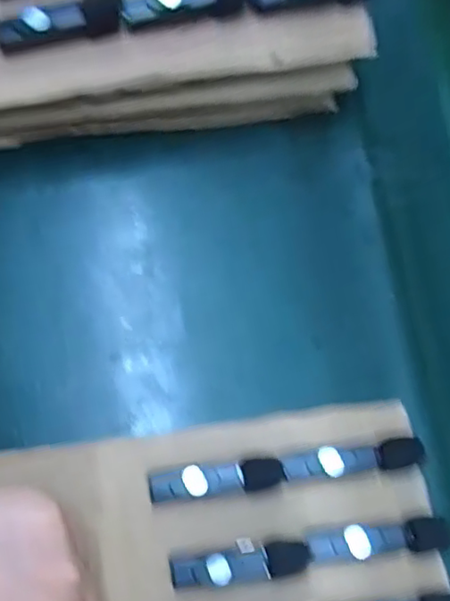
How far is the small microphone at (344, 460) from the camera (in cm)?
28.9
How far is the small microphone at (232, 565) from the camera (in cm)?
28.2
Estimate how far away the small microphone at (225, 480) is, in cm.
29.0
